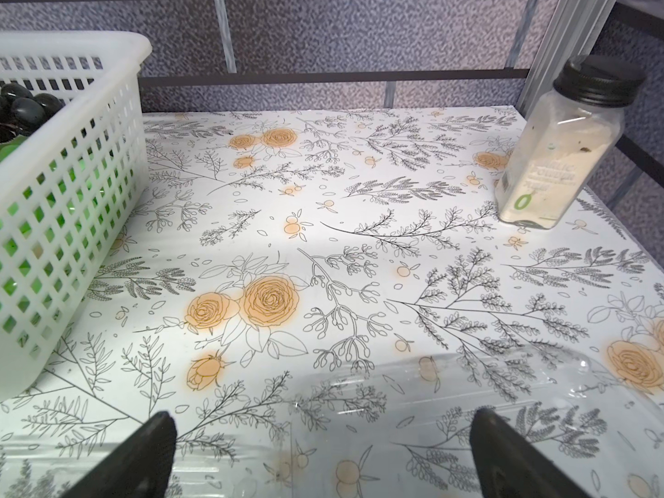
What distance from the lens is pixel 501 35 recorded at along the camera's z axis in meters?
0.399

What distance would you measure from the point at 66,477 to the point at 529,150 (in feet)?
1.100

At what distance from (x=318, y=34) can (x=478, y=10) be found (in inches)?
7.60

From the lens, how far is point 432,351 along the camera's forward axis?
184mm

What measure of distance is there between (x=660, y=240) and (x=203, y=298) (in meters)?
0.384

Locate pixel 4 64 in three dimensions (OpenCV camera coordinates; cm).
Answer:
(-27.5, -14.4, 24.6)

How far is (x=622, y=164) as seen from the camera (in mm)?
328

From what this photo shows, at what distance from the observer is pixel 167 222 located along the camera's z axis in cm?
24.8

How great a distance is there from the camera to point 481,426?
8.5 cm

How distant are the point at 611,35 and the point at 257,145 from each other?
1.300 feet

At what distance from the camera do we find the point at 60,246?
164mm

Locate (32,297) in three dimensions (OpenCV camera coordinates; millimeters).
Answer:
(-153, 23, 149)

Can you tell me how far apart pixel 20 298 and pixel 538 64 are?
1.830ft

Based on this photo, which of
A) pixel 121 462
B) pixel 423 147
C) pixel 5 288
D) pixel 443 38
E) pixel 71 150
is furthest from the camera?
pixel 443 38

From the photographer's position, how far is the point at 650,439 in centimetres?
15.7

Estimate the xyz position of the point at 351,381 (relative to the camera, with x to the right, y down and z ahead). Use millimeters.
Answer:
(10, 69, 172)

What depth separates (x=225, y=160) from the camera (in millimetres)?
309

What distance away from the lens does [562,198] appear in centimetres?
24.4

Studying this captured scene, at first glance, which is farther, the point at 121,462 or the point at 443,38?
the point at 443,38

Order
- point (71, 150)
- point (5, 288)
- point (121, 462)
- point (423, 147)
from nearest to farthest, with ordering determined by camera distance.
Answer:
point (121, 462)
point (5, 288)
point (71, 150)
point (423, 147)

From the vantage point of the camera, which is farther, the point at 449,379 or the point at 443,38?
the point at 443,38

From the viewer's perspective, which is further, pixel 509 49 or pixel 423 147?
pixel 509 49

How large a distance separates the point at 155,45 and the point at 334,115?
0.772ft
